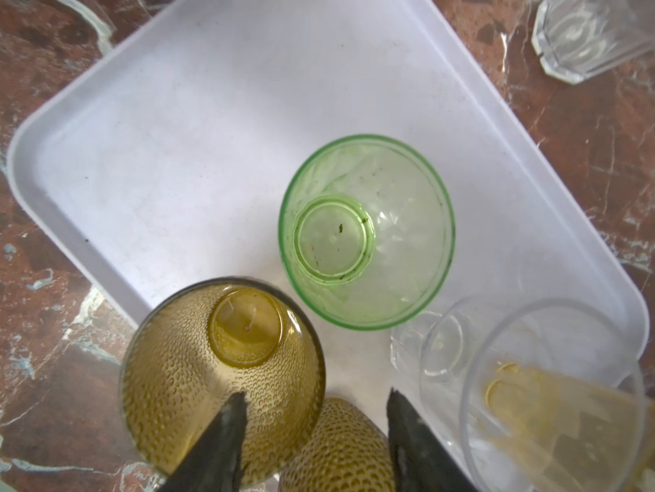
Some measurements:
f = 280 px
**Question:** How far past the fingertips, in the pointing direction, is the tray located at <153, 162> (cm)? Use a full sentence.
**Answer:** The gripper's remaining advance to be level with the tray located at <153, 162> is 11.3 centimetres.

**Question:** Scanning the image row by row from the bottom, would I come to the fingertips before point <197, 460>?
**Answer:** No.

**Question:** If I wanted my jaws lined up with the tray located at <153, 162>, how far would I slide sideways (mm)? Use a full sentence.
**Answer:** To line the gripper up with the tray located at <153, 162>, it needs to move 102 millimetres left.

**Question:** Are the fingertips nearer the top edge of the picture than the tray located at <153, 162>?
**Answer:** No.

